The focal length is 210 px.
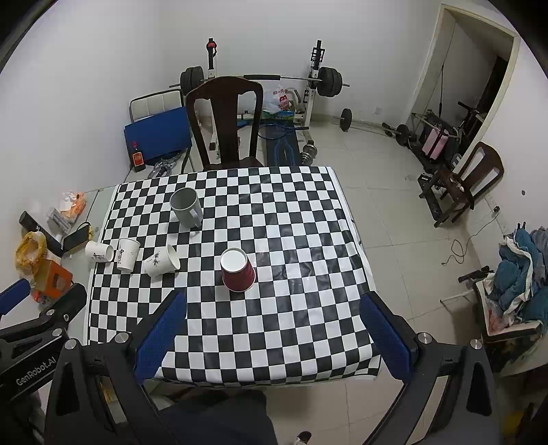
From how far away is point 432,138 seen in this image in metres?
1.949

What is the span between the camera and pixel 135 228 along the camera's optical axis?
637 mm

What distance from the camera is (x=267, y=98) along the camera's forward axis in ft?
6.027

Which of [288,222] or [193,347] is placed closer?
[193,347]

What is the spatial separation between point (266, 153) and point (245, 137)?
20.80 inches

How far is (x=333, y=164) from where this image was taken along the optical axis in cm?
201.5

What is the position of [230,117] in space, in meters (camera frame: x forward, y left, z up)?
(1.083, 0.244, 0.668)

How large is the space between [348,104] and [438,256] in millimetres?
2128

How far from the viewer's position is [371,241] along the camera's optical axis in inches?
60.97

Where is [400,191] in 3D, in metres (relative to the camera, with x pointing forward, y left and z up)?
(1.911, -1.349, 0.432)

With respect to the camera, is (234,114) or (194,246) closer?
(194,246)

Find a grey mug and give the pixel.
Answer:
[187, 207]

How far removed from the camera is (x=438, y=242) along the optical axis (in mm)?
1598

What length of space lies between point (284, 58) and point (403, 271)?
240.1 centimetres

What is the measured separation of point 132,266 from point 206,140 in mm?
1991

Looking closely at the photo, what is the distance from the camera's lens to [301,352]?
47.6cm

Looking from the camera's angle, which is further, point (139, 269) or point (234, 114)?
point (234, 114)

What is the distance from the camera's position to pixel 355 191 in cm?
183.1
